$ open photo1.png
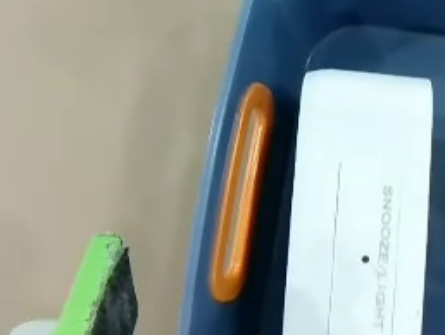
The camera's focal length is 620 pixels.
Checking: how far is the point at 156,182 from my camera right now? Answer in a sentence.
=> Looking through the camera, the point at 156,182 is about 31.7 cm away.
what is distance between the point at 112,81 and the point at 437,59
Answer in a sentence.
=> The distance of the point at 112,81 from the point at 437,59 is about 16.9 cm.
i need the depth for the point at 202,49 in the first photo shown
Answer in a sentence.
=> Measured from the camera, the point at 202,49 in the first photo shown is 32.0 cm away.
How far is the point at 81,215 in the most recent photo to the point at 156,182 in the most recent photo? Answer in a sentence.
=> The point at 81,215 in the most recent photo and the point at 156,182 in the most recent photo are 4.5 cm apart.
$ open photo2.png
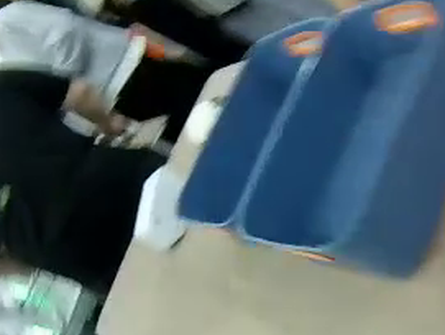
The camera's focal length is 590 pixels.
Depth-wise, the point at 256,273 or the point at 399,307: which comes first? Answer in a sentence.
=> Between the point at 256,273 and the point at 399,307, the one that comes first in depth is the point at 399,307.
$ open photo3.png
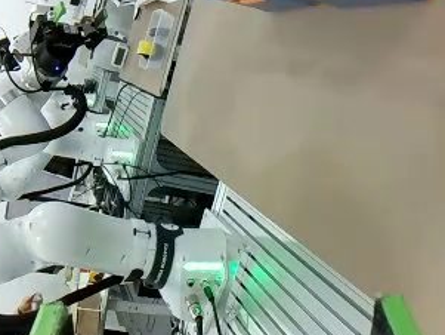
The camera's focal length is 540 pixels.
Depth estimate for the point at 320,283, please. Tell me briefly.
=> The depth of the point at 320,283 is 76.8 cm.
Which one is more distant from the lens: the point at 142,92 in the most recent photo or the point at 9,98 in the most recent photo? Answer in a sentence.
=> Of the two, the point at 142,92 in the most recent photo and the point at 9,98 in the most recent photo, the farther is the point at 142,92 in the most recent photo.
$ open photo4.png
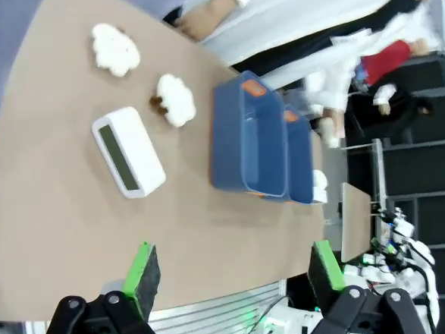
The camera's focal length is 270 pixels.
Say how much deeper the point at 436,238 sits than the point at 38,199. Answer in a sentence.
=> Compared with the point at 38,199, the point at 436,238 is farther from the lens by 324.0 cm.
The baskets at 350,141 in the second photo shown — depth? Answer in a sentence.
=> From the look of it, the baskets at 350,141 in the second photo shown is 67.4 cm from the camera.
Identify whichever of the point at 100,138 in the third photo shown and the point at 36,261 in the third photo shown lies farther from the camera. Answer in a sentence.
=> Comparing how far the point at 100,138 in the third photo shown and the point at 36,261 in the third photo shown are from the camera, the farther is the point at 100,138 in the third photo shown.
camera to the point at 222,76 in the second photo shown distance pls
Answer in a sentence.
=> The point at 222,76 in the second photo shown has a depth from the camera of 126.6 cm.
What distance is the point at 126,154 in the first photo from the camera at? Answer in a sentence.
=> The distance between the lens and the point at 126,154 in the first photo is 32.3 cm.
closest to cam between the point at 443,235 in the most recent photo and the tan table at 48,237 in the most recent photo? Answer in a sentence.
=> In the depth comparison of the point at 443,235 in the most recent photo and the tan table at 48,237 in the most recent photo, the closer one is the tan table at 48,237 in the most recent photo.
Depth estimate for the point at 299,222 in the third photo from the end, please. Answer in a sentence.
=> Along the camera's viewing axis, the point at 299,222 in the third photo from the end is 65.2 cm out.
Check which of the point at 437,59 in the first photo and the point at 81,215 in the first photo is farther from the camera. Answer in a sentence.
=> Of the point at 437,59 in the first photo and the point at 81,215 in the first photo, the more remote from the camera is the point at 81,215 in the first photo.
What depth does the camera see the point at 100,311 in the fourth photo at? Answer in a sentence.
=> In camera coordinates, the point at 100,311 in the fourth photo has a depth of 8.8 cm.
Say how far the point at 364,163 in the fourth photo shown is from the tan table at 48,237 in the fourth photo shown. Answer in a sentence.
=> The segment joining the point at 364,163 in the fourth photo shown and the tan table at 48,237 in the fourth photo shown has a length of 526.9 cm.
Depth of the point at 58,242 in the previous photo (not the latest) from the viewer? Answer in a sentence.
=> From where the picture was taken, the point at 58,242 in the previous photo (not the latest) is about 88.9 cm away.
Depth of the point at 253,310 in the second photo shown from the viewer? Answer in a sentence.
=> The depth of the point at 253,310 in the second photo shown is 70.7 cm.
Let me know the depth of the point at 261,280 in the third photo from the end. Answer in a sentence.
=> From where the picture was taken, the point at 261,280 in the third photo from the end is about 72.5 cm away.
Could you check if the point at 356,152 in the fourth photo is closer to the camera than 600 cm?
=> Yes.
